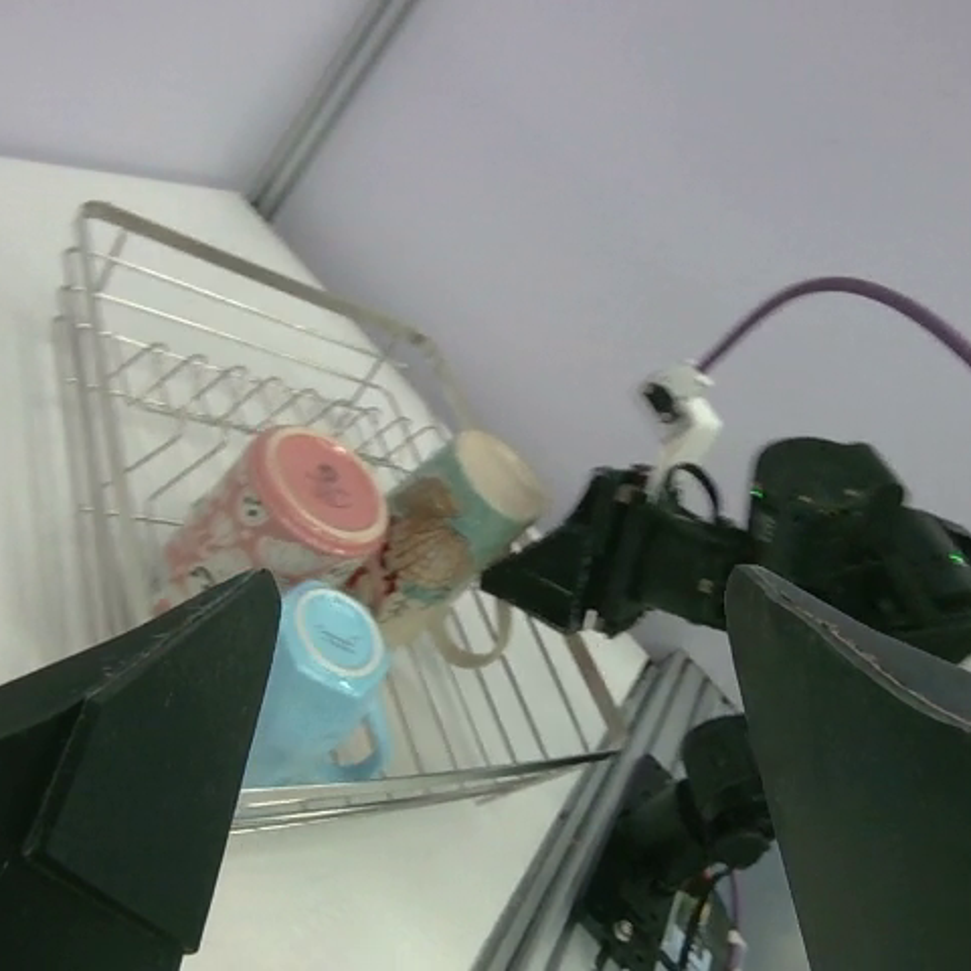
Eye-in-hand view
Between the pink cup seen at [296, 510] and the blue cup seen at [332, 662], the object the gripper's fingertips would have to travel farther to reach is the pink cup.
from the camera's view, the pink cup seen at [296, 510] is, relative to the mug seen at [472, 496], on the left.
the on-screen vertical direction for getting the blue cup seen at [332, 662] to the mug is up
